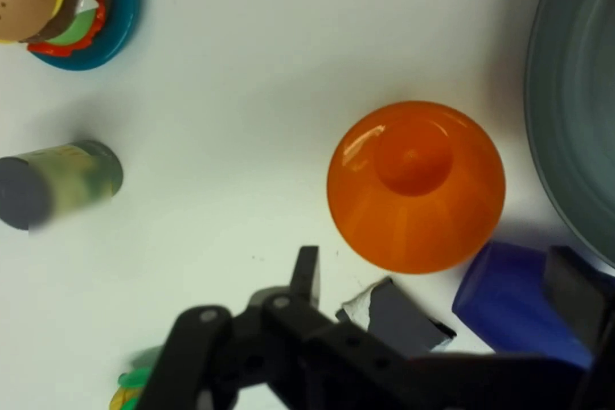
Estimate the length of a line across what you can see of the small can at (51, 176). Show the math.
Actual size ≈ 4.2 cm
Opposite edges: (45, 149), (61, 215)
Size in the image = sqrt((61 - 45)^2 + (215 - 149)^2) = 68 px
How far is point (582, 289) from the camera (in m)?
0.132
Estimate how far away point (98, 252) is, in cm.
31.7
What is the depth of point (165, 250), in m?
0.309
